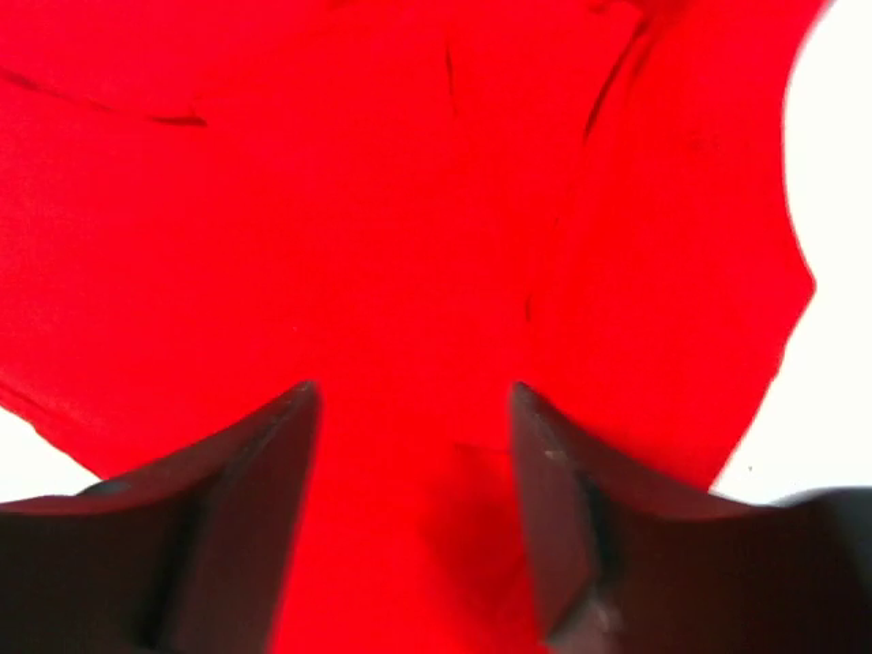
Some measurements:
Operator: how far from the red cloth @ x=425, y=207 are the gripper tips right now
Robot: 97 mm
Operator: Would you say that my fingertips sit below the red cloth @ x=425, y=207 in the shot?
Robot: yes
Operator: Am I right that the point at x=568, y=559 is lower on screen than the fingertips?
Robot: yes
